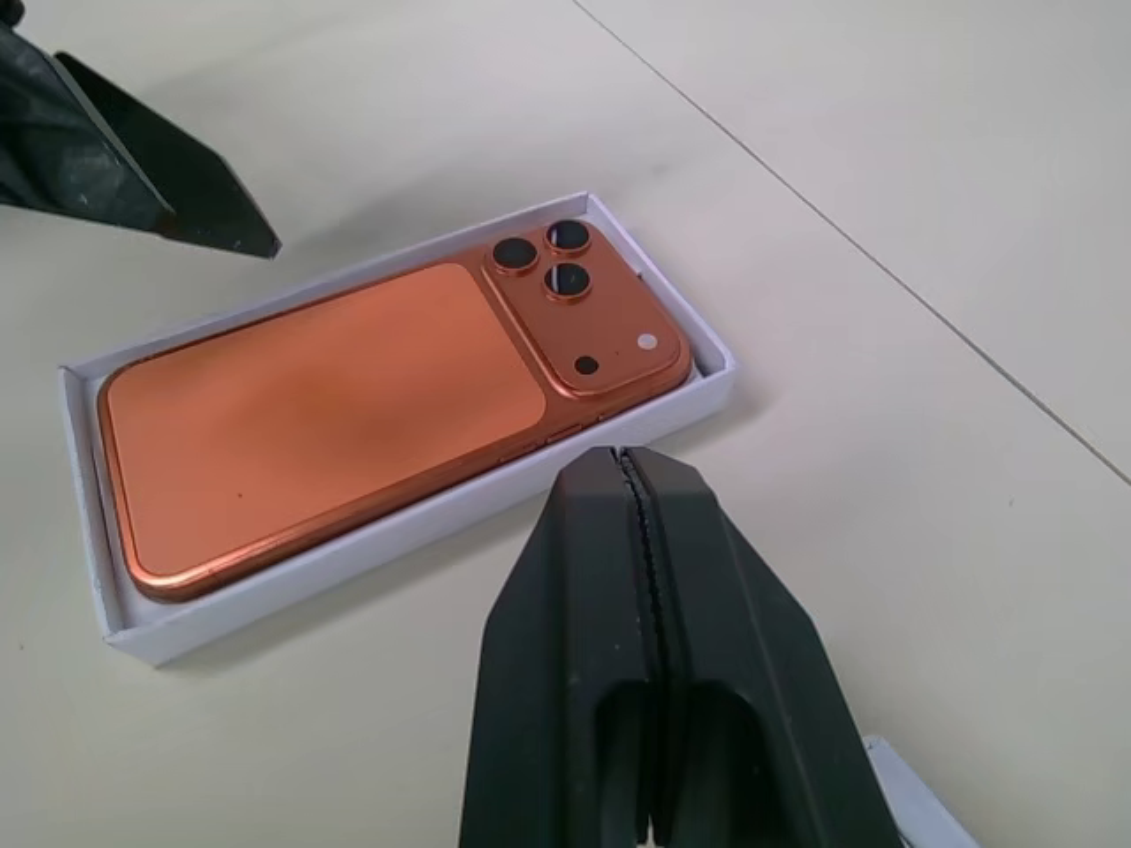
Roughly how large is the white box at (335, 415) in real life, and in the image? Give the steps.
Physical size ≈ 17.7 cm
Endpoints: (83, 527), (658, 272)
Apparent size = sqrt((658 - 83)^2 + (527 - 272)^2) = 629 px
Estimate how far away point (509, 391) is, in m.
0.194
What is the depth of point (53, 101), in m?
0.134
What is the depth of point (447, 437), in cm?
18.4
